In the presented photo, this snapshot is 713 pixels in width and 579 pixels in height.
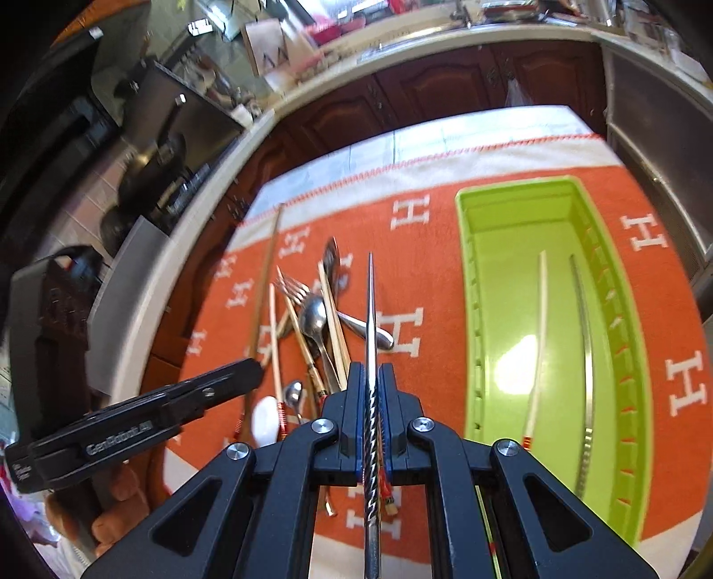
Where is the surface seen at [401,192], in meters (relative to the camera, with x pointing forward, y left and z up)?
(0.326, -0.042, 0.144)

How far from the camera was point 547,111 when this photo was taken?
29.6 cm

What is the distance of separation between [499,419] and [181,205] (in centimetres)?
79.6

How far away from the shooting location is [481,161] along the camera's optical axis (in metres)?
0.292

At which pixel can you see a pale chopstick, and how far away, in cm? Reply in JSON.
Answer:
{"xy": [541, 334], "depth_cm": 17.6}

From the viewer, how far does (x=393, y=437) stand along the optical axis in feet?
0.247

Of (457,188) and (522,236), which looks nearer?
(522,236)

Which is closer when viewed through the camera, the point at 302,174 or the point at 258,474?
the point at 258,474

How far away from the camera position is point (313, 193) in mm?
429

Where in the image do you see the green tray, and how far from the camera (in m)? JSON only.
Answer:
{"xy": [468, 276], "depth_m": 0.178}

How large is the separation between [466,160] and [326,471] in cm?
36.4

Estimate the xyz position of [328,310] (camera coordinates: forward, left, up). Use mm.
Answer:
(258, 38, -5)

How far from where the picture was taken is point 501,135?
0.307 meters

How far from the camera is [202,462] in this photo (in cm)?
26.5

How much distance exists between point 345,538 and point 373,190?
15.77 inches

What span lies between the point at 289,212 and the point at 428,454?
17.42 inches

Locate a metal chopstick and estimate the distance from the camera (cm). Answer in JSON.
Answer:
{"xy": [588, 356], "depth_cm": 14.8}

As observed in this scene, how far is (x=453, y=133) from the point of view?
35.4cm

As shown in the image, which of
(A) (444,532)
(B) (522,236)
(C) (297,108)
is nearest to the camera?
(A) (444,532)

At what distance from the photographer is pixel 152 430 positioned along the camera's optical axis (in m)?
0.069
